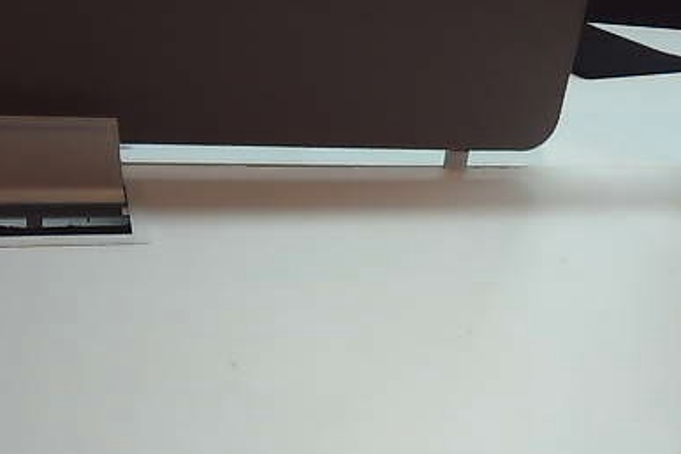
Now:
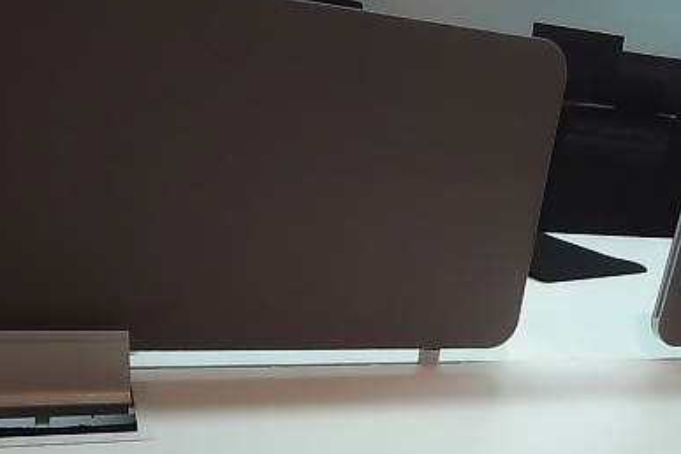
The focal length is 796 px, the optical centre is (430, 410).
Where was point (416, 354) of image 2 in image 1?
[441, 156]
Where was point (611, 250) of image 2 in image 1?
[662, 45]
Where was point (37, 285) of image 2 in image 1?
[10, 61]
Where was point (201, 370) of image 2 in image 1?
[203, 168]
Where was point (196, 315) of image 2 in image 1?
[193, 102]
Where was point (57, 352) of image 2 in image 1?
[38, 142]
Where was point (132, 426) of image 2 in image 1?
[126, 228]
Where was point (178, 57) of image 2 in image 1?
out of view
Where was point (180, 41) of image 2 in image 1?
out of view
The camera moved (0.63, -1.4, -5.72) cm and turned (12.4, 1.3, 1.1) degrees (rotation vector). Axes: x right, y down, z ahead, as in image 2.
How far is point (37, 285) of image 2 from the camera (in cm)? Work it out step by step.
In image 1: (10, 61)
Lens distortion: small
With the camera's turn undone = (10, 61) rotated by (-12.4, -1.3, -1.1) degrees = (11, 256)
Disparity in y = 256 − 285 = -29 px
Pixels from centre = 256 − 410 = -154 px
Depth = (focal length × move down − pixels from centre × move ahead) ÷ disparity = (796 × (-1.4) − (-154) × (-5.72)) ÷ (-29) = (-1114.4 − 880.88) ÷ (-29) = -1995.28 ÷ (-29) = 68.8 cm
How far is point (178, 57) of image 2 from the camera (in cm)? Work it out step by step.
In image 1: out of view, so can't triangulate
Depth by eye ≈ 65.9 cm
